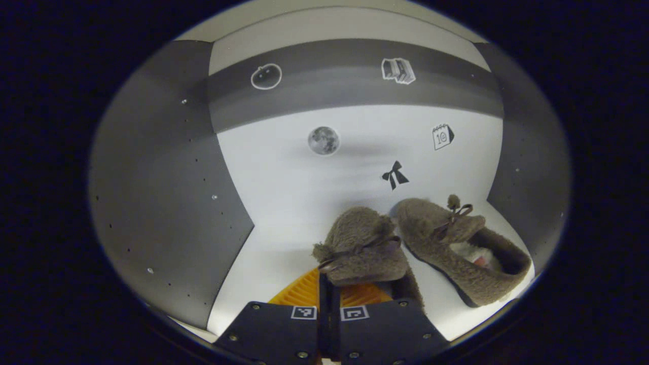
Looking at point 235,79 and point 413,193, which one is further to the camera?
point 413,193

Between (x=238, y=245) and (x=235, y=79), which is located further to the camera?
(x=238, y=245)

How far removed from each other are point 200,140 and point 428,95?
0.32 metres

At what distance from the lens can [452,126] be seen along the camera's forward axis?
0.17m

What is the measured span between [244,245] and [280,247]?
0.237ft

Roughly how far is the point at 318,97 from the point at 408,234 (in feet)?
0.77

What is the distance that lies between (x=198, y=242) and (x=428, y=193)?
0.36 meters

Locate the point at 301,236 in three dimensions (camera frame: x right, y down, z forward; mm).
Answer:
(-41, 100, 259)

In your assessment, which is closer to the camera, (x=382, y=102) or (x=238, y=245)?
(x=382, y=102)

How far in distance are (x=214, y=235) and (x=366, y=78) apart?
31.3cm

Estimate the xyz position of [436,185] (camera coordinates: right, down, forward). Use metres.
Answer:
(0.186, 0.002, 0.228)

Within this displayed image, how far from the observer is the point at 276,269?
200 mm

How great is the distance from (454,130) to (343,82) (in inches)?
7.11

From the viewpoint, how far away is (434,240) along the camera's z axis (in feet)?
0.46

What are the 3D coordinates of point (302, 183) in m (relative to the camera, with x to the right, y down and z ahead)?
(-0.034, -0.002, 0.238)

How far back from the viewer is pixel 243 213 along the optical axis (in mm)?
262

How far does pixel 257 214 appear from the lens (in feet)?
0.91

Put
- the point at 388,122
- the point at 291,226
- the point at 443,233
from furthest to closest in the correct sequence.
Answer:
the point at 291,226 > the point at 388,122 > the point at 443,233

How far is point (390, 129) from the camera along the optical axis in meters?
0.19

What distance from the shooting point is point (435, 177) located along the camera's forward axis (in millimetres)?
220

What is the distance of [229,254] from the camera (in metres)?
0.20

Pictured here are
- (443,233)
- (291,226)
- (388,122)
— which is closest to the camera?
(443,233)

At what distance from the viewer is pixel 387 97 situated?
0.539 feet
